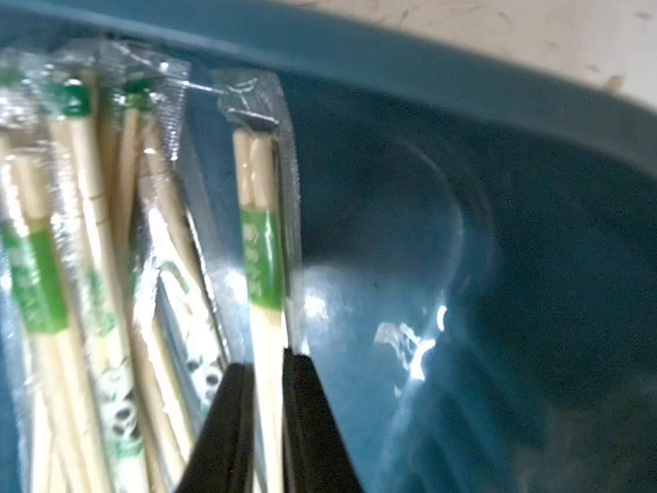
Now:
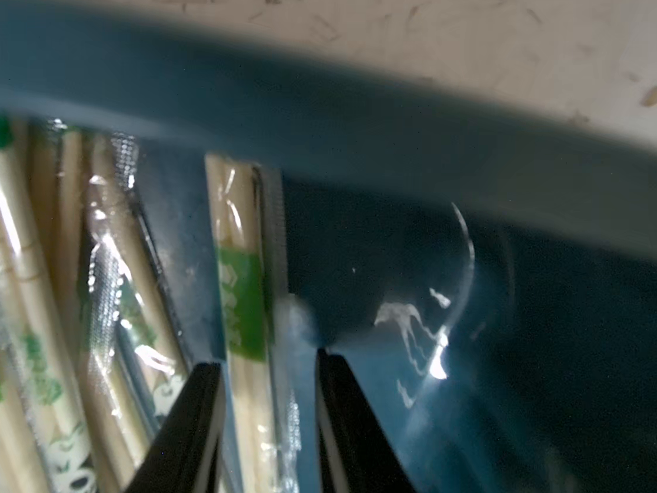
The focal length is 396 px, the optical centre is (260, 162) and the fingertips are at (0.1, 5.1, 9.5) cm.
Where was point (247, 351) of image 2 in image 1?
[266, 302]
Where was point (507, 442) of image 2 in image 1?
[501, 393]
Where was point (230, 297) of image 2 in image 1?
[252, 253]
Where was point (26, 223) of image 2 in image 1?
[96, 177]
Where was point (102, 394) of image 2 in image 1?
[142, 340]
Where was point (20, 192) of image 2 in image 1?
[93, 152]
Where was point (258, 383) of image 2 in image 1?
[276, 330]
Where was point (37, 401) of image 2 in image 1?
[94, 333]
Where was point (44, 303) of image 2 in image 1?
[105, 246]
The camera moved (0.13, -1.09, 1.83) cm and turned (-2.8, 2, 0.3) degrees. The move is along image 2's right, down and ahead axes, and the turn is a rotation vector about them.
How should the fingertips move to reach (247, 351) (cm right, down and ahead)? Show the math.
Same point in image 1: (266, 302)
Lens distortion: small
With the camera's turn undone = (266, 302) rotated by (2.8, -2, -0.3) degrees = (253, 281)
Disparity in y = 281 - 351 = -70 px
Pixels from centre = 281 - 162 = 119 px
Depth = (focal length * move down - pixels from centre * move ahead) / disparity = (396 * (-1.09) - 119 * 1.83) / (-70) = (-431.64 - 217.77) / (-70) = -649.41 / (-70) = 9.3 cm
Right of the camera ≈ -0.3 cm
Down from the camera ≈ 4.2 cm
From the fingertips = (right, down, depth) - fingertips = (-0.3, 4.2, 9.3) - (0.1, 5.1, 9.5) = (-0.4, -0.9, -0.2) cm
Between the fingers? yes
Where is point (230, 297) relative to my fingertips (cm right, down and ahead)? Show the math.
Same point in image 1: (252, 253)
Lens distortion: small
With the camera's turn undone = (252, 253) rotated by (2.8, -2, -0.3) degrees = (239, 233)
Disparity in y = 233 - 297 = -64 px
Pixels from centre = 233 - 162 = 71 px
Depth = (focal length * move down - pixels from centre * move ahead) / disparity = (396 * (-1.09) - 71 * 1.83) / (-64) = (-431.64 - 129.93) / (-64) = -561.57 / (-64) = 8.8 cm
Right of the camera ≈ -0.7 cm
Down from the camera ≈ 2.8 cm
From the fingertips = (right, down, depth) - fingertips = (-0.7, 2.8, 8.8) - (0.1, 5.1, 9.5) = (-0.8, -2.3, -0.7) cm
Between the fingers? no
